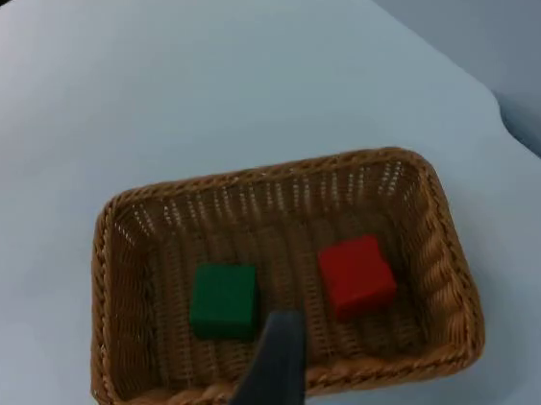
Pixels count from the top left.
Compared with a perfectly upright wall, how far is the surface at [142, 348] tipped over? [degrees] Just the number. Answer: 21
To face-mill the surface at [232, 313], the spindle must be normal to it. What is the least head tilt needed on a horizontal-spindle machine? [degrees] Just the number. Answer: 88
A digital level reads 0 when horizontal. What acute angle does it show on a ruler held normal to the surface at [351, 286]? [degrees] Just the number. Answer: 89
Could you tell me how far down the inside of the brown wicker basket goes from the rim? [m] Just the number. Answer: 0.056
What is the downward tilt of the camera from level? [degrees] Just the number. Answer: 62
